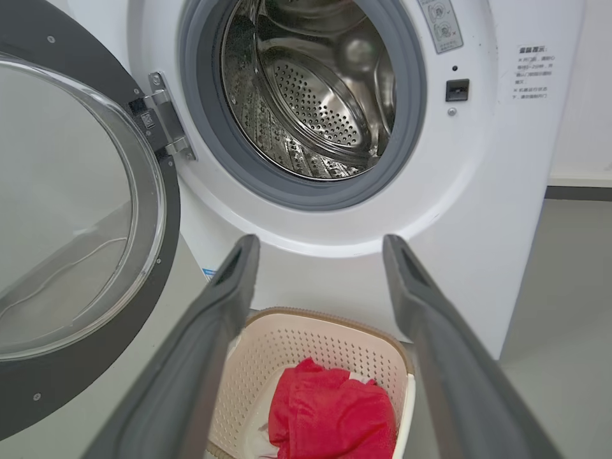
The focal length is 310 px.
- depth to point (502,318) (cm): 47.0
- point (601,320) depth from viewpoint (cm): 57.9
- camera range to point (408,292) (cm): 8.7
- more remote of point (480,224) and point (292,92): point (292,92)
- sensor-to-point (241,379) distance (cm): 54.9
